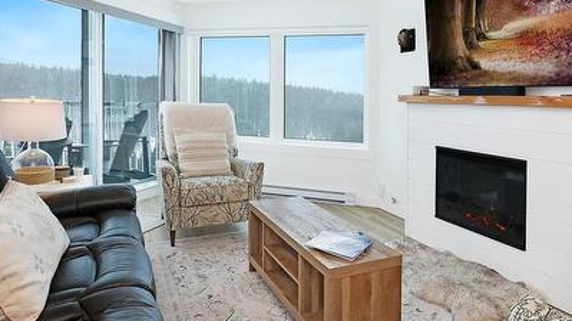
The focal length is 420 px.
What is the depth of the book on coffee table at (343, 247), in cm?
201.0
